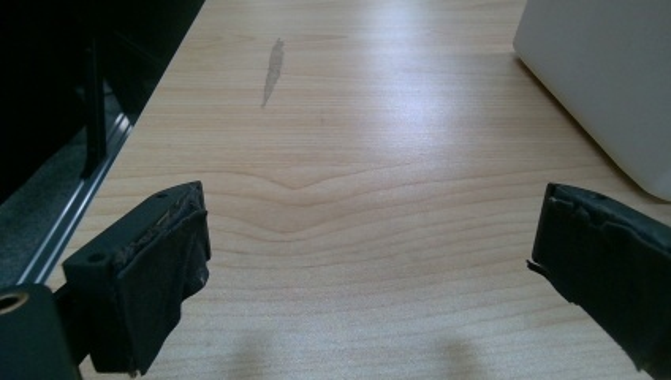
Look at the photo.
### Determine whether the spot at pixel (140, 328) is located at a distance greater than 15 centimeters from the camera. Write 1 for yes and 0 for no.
0

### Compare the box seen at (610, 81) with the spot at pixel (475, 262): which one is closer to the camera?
spot at pixel (475, 262)

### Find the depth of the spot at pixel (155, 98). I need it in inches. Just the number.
8.1

